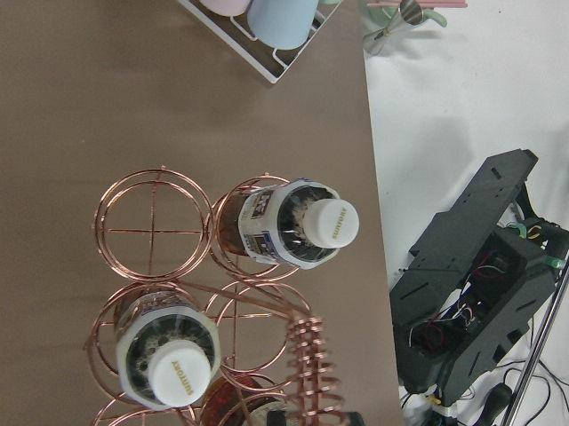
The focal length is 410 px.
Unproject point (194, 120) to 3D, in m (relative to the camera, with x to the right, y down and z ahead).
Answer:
(-0.117, -0.123, 0.533)

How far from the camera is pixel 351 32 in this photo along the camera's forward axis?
63.3 cm

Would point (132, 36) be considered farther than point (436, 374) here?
No

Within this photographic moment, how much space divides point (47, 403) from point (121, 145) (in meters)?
0.299

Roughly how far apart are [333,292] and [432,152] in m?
0.385

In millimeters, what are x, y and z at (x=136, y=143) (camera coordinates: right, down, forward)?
(-181, -88, 504)

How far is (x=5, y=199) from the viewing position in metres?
0.449

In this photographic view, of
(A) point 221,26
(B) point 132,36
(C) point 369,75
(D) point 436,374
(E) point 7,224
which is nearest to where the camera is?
(E) point 7,224

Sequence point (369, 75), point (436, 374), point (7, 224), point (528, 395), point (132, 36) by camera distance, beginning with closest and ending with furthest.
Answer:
point (7, 224)
point (132, 36)
point (436, 374)
point (369, 75)
point (528, 395)

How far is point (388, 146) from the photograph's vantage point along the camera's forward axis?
763mm

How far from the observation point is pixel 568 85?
0.954m

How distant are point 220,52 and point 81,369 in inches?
16.75

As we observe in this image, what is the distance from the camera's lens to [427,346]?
1.985 ft

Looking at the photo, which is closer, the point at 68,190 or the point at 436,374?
the point at 68,190

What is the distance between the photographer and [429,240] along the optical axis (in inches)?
28.82

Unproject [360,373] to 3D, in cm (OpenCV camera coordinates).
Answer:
(10.6, 22.2, 58.0)

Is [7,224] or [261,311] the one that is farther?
[261,311]

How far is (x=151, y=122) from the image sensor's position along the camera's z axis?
0.513m

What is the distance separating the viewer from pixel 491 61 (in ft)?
2.883

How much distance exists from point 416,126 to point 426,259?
0.866 feet

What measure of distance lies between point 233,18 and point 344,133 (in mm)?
221

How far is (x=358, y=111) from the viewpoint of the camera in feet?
2.045

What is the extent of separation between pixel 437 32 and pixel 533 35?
280mm
